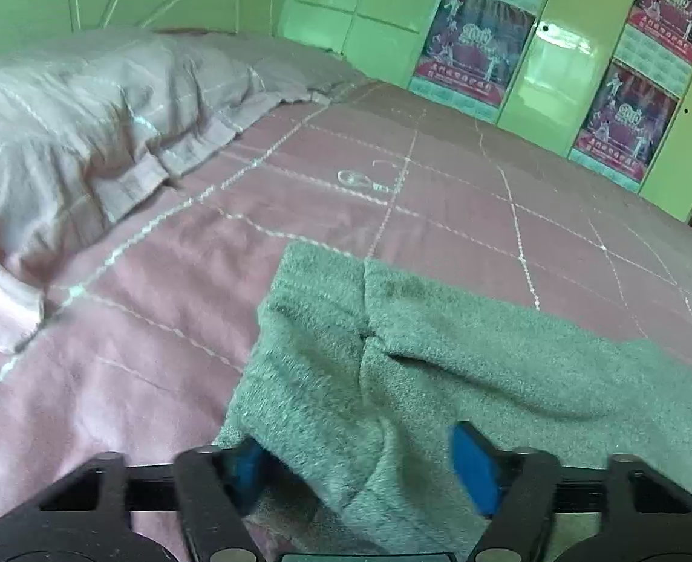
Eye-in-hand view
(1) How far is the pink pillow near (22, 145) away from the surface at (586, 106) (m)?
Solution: 1.9 m
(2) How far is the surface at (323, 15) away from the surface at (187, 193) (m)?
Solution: 1.6 m
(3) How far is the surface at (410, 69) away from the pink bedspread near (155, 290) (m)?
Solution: 1.7 m
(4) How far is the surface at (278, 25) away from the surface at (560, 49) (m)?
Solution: 1.1 m
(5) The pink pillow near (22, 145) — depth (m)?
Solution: 0.2 m
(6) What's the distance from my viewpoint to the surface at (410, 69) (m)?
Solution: 1.7 m
